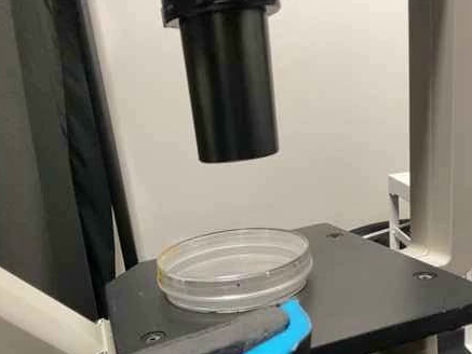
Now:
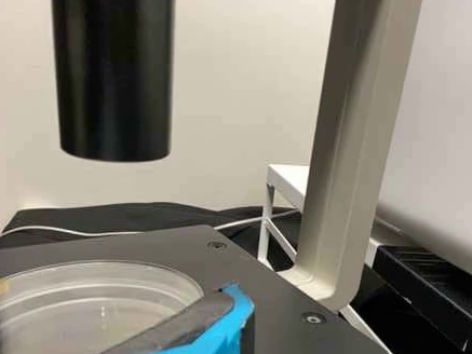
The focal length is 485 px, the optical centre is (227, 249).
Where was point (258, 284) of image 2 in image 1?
[372, 258]
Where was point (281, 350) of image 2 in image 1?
[393, 299]
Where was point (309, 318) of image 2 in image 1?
[420, 276]
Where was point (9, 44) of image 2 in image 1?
[154, 118]
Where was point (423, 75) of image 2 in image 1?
out of view
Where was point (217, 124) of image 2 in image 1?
[341, 152]
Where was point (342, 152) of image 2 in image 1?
[437, 130]
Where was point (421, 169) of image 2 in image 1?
out of view
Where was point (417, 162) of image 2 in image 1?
out of view
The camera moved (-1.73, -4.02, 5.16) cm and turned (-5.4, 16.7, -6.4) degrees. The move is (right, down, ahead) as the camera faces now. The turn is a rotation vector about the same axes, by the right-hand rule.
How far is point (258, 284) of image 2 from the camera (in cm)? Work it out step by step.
In image 1: (372, 258)
Lens distortion: small
Without the rotation = (372, 258) rotated by (5.4, -16.7, 6.4) degrees = (228, 220)
Shift in y = 220 - 284 = -64 px
Pixels from centre = 220 - 249 = -29 px
Depth = (focal length · move down - pixels from centre · move ahead) / shift = (485 · (-4.02) - (-29) · 5.16) / (-64) = (-1949.7 - (-149.64)) / (-64) = -1800.06 / (-64) = 28.1 cm
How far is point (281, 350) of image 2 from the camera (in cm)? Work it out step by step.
In image 1: (393, 299)
Lens distortion: small
Without the rotation = (393, 299) rotated by (5.4, -16.7, 6.4) degrees = (242, 261)
Shift in y = 261 - 350 = -89 px
Pixels from centre = 261 - 249 = 12 px
Depth = (focal length · move down - pixels from centre · move ahead) / shift = (485 · (-4.02) - 12 · 5.16) / (-89) = (-1949.7 - 61.92) / (-89) = -2011.62 / (-89) = 22.6 cm
